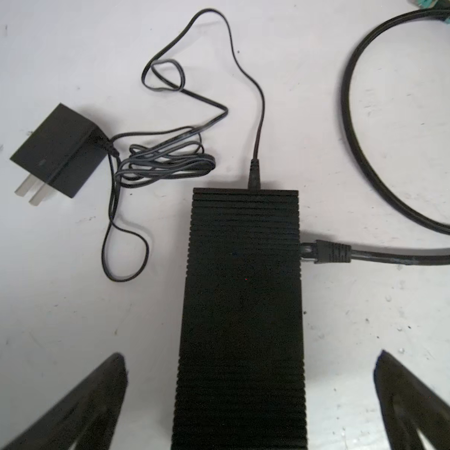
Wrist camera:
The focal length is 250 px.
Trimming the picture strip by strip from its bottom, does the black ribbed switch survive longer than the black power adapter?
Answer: no
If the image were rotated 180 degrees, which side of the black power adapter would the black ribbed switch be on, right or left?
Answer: left
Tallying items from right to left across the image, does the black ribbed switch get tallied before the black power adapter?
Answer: yes
